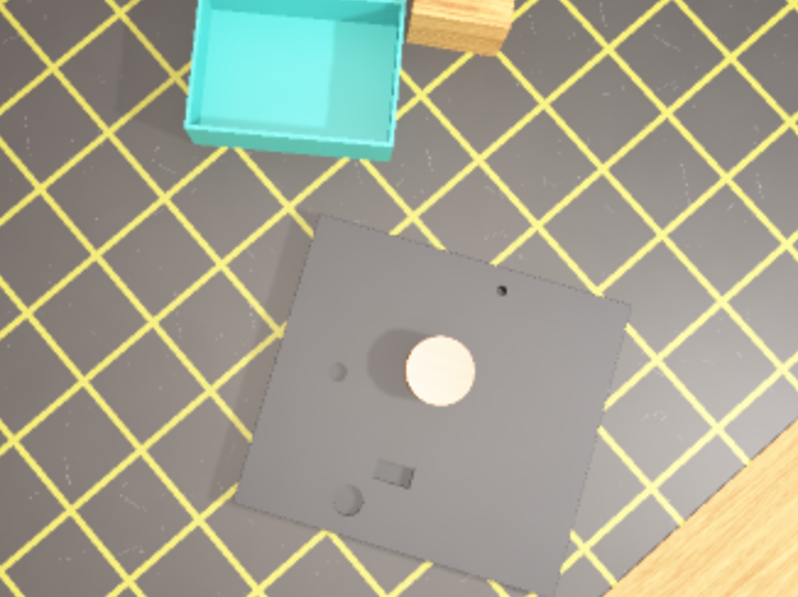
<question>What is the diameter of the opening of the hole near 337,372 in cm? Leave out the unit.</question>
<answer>1.2</answer>
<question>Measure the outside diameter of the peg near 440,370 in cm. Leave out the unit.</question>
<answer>4.0</answer>
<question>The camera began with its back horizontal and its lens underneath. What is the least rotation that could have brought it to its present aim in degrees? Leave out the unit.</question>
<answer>5</answer>
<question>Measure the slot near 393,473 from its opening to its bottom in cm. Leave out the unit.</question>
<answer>0.8</answer>
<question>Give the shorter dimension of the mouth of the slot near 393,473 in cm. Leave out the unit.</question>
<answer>1.2</answer>
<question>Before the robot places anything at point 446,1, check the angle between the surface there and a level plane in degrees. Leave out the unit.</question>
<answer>0</answer>
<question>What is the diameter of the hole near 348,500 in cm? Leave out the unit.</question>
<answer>1.8</answer>
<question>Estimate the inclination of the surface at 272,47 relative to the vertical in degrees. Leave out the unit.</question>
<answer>90</answer>
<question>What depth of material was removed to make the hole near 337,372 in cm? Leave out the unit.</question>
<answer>0.5</answer>
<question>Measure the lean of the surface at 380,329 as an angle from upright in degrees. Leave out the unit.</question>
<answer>90</answer>
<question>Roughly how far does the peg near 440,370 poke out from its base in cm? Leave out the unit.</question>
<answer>2.6</answer>
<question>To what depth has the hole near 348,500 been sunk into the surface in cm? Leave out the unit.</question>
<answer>0.6</answer>
